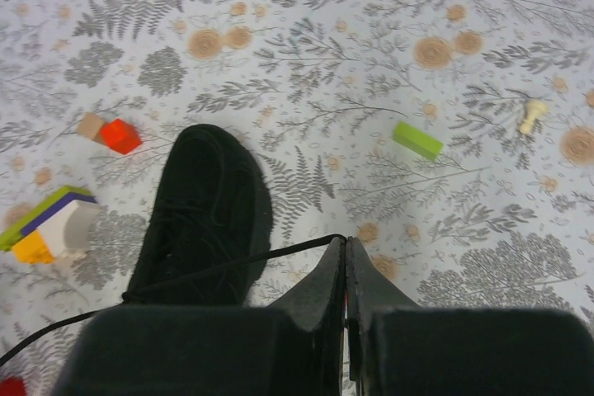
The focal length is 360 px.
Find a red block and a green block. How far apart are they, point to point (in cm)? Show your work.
Red block: pixel (120, 135), depth ≈ 37.7 cm
Green block: pixel (409, 136), depth ≈ 35.2 cm
Gap across the image ≈ 30.4 cm
Depth gap = 37.7 - 35.2 = 2.5 cm
Distance = sqrt(gap across the image^2 + depth gap^2) = sqrt(30.4^2 + 2.5^2) = 30.5 cm
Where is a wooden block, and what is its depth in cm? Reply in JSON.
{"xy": [91, 124], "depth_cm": 38.3}
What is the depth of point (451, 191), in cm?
36.3
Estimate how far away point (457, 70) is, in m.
0.385
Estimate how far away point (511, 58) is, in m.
0.382
